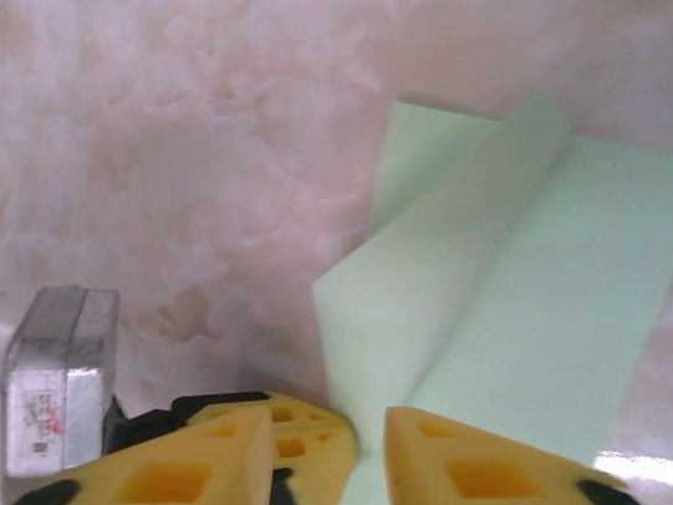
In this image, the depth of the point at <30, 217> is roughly 303 mm.
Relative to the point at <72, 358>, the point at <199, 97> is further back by 96 mm.
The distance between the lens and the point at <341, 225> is 188 mm.
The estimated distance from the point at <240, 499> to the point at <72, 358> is 73 mm.
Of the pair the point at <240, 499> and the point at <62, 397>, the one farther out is the point at <62, 397>.
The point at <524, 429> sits 164 mm from the camera.
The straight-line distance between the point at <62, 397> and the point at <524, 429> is 140 mm.
